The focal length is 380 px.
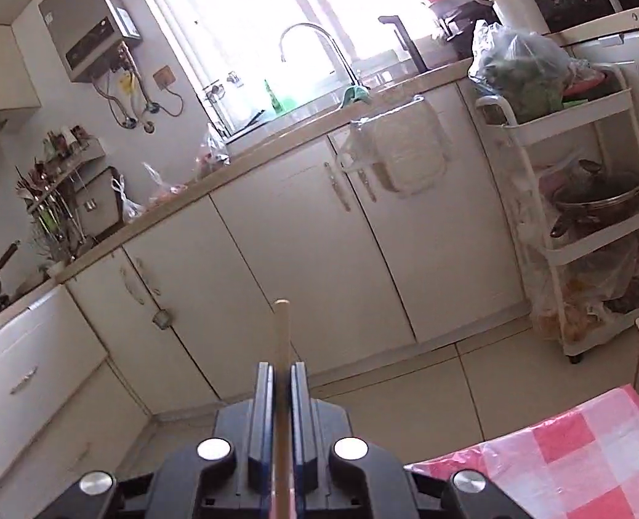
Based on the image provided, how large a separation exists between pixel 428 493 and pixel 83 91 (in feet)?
6.483

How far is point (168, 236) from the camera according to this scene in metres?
1.082

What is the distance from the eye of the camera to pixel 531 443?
0.950 feet

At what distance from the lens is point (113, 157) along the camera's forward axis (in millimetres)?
1546

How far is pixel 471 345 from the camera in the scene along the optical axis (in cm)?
109.3

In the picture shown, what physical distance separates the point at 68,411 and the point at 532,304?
1.468 meters

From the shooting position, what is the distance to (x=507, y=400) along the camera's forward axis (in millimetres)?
835

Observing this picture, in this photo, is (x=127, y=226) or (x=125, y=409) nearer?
(x=127, y=226)

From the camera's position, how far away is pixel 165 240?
1089 millimetres

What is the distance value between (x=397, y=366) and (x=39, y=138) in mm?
1988

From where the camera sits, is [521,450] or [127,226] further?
[127,226]

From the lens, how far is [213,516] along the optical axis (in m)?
0.058

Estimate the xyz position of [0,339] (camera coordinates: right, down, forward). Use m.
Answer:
(-0.969, 0.230, 0.831)

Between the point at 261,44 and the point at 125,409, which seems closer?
the point at 125,409

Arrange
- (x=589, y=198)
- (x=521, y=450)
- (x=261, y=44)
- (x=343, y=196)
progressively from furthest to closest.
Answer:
(x=261, y=44) → (x=343, y=196) → (x=589, y=198) → (x=521, y=450)

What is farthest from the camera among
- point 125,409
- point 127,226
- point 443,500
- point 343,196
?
point 125,409

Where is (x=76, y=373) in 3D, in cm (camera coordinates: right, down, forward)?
(-85.2, 39.6, 108.8)

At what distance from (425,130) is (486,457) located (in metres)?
0.671

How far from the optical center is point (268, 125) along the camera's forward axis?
1.485m

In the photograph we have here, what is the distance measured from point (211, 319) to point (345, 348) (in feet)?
1.442

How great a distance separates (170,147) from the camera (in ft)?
4.959

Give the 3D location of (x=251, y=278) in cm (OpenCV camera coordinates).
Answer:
(-20.1, 5.7, 110.6)

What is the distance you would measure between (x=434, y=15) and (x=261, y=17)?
726 mm
